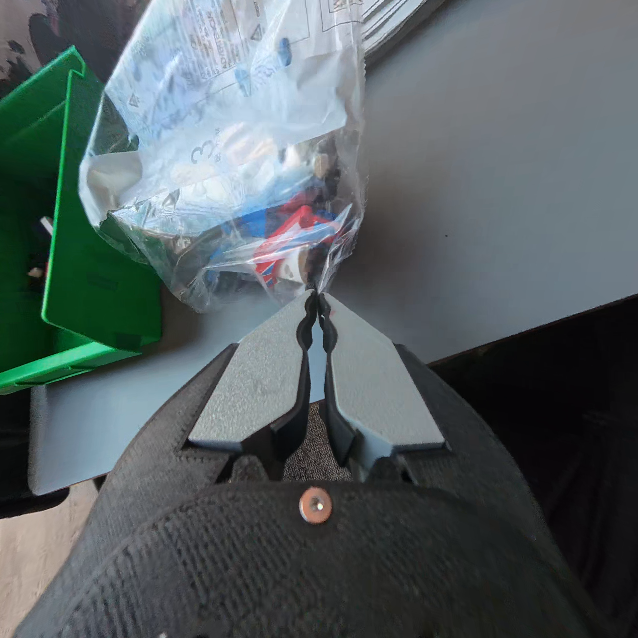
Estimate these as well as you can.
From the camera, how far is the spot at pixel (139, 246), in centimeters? 16.3
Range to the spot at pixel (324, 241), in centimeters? 13.6
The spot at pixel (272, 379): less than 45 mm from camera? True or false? False
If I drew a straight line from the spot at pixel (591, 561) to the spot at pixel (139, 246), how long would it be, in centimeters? 40.9
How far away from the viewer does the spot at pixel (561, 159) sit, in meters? 0.190
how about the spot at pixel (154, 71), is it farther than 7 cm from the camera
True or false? True
